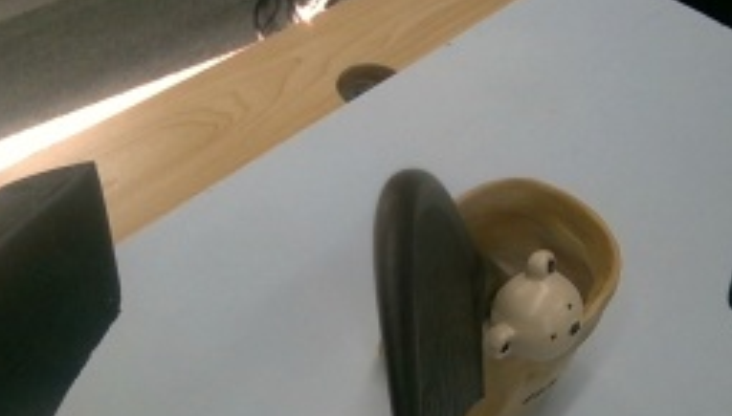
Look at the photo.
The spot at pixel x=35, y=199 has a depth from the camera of 2.9in.
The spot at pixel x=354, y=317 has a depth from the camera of 11.3in.
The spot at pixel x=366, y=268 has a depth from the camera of 12.1in.
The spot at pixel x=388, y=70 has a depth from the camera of 17.2in.
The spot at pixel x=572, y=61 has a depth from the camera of 17.0in.
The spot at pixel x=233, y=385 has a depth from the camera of 10.3in.
